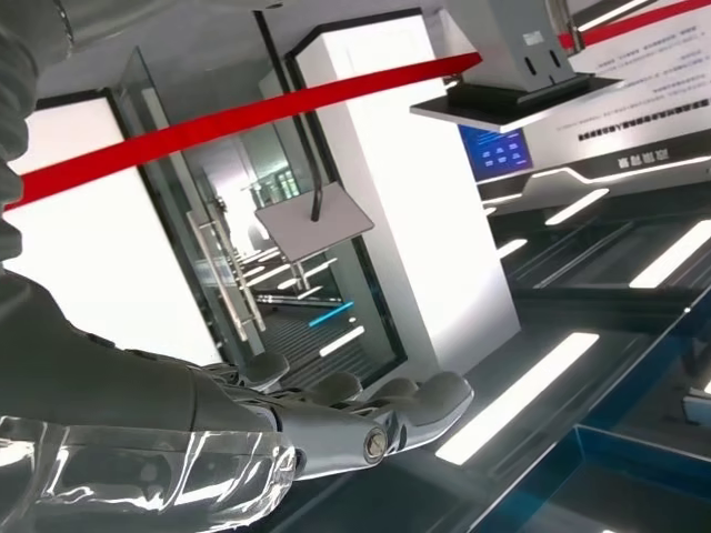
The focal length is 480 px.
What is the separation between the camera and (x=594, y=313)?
3.680 m

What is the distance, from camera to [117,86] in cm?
281.7

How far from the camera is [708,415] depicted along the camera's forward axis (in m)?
2.168

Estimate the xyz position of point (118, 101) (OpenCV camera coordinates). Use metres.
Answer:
(-1.432, -0.996, 2.845)

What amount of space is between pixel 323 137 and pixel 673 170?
4.299m

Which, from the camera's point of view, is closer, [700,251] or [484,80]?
[484,80]

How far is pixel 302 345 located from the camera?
359.1 cm

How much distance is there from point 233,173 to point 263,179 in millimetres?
233

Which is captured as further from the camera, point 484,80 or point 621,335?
point 621,335

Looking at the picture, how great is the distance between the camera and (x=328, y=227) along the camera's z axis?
4.690 feet

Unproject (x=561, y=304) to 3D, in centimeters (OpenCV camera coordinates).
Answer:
(171.7, 32.0, 399.6)

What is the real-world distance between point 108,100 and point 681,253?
4.318 meters

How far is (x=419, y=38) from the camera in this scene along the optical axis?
3.601 metres

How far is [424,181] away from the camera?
3.378 meters

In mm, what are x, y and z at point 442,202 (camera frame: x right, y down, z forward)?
(628, -460, 3464)

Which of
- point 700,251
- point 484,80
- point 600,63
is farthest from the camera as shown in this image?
point 600,63

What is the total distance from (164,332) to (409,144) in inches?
79.29

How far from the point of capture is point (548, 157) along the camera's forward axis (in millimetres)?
6455

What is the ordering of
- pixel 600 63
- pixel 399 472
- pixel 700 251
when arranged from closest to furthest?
pixel 399 472 → pixel 700 251 → pixel 600 63

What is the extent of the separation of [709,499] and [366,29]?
328.4 centimetres

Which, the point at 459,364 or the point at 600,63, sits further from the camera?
the point at 600,63

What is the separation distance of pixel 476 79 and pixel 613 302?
302.9 centimetres

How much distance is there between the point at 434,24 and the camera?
3618mm
